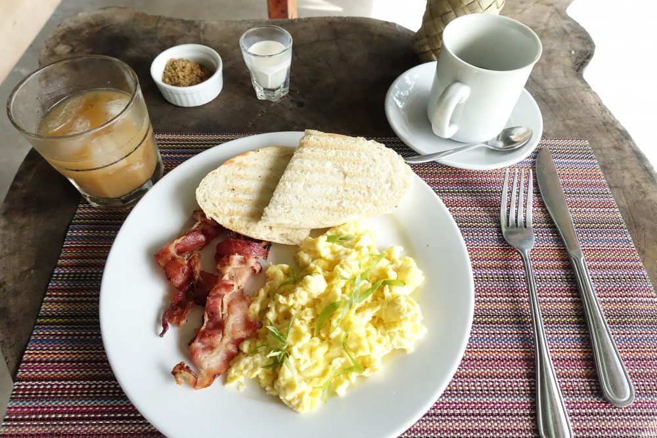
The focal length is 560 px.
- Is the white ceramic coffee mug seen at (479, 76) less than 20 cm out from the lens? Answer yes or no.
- no
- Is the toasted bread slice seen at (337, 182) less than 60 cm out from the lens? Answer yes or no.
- yes
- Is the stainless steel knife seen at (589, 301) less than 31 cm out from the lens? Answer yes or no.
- no
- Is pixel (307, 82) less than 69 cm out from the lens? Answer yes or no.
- yes
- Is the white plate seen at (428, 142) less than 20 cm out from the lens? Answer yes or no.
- no
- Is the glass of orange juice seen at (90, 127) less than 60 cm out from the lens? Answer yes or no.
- yes
